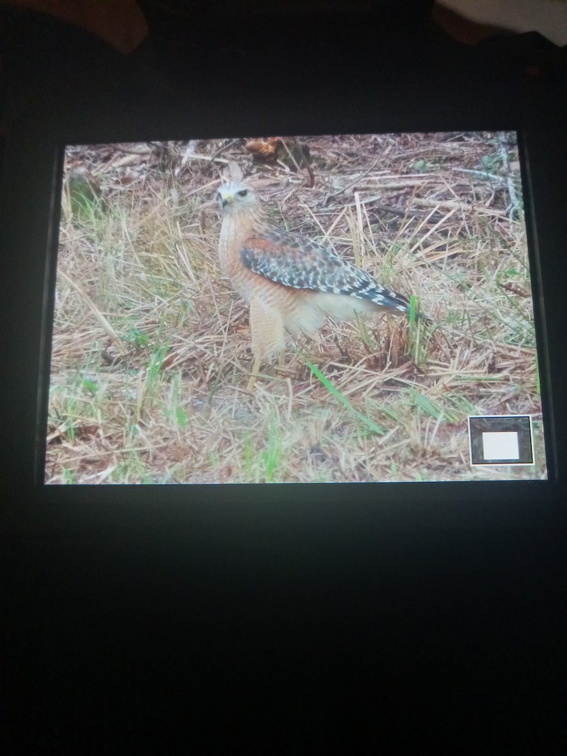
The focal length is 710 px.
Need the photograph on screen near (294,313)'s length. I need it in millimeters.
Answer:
About 62 millimetres
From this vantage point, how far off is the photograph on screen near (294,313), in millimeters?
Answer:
About 92 millimetres
